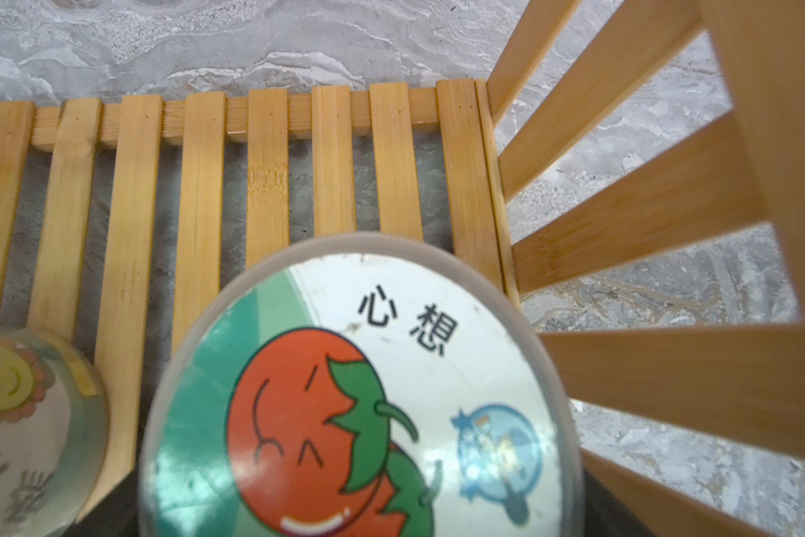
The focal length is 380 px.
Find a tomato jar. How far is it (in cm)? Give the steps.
Position in the image: (361, 441)
Endpoints: (152, 405), (568, 405)
Apparent size = 568 - 152 = 416 px
Physical size ≈ 8.1 cm
Depth = focal length × physical size / apparent size = 380 × 8.1 / 416 = 7.4 cm
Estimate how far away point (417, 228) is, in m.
0.174
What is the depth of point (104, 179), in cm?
19.3
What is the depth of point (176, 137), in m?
0.190
